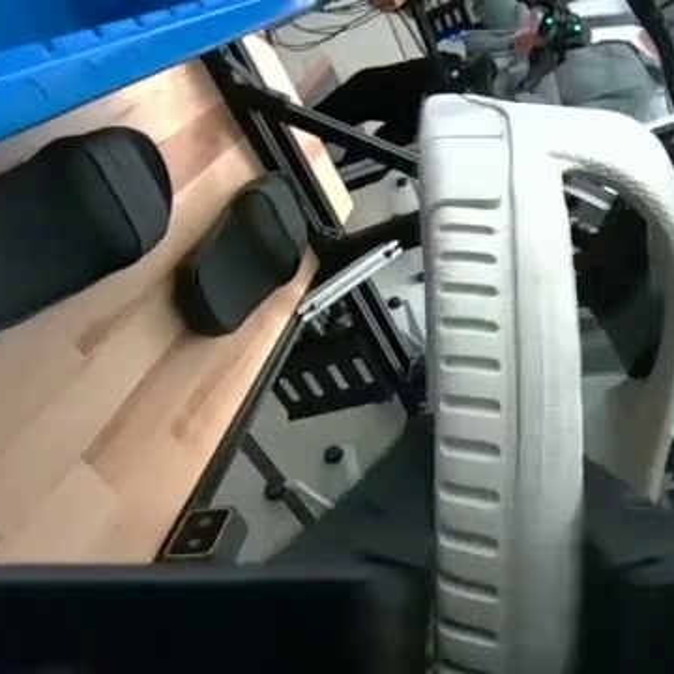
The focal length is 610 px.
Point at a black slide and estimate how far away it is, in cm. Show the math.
Position in the image: (64, 218)
Opposite edges: (3, 172), (68, 295)
Apparent size = √((68 − 3)² + (295 − 172)²) = 139 px
Real size ≈ 8.7 cm
Distance = focal length × real size / apparent size = 610 × 8.7 / 139 = 38.2 cm
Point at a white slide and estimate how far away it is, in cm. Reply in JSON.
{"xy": [502, 146], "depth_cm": 8.6}
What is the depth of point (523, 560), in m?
0.070
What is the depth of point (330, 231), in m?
0.796
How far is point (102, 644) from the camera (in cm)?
3.6
